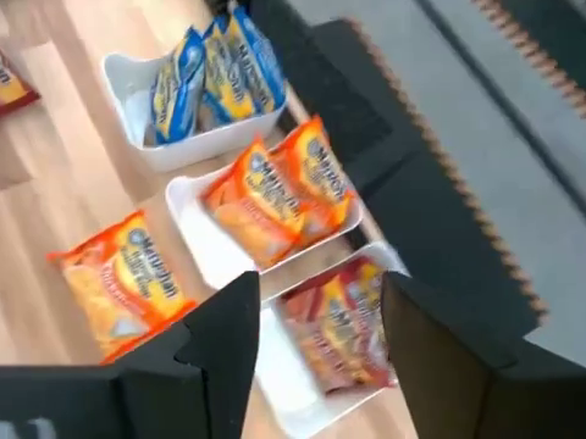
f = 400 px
I need to know if the surface at (308, 292) is closer than 200 mm to the camera. Nope.
I need to know if the surface at (149, 20) is closer than 800 mm to the camera. Yep.
I need to know if the surface at (111, 211) is closer than 230 mm to the camera. Nope.
I need to know if the surface at (98, 65) is closer than 290 mm to the camera. Nope.
I need to know if the surface at (451, 322) is closer than 30 mm to the camera. Nope.
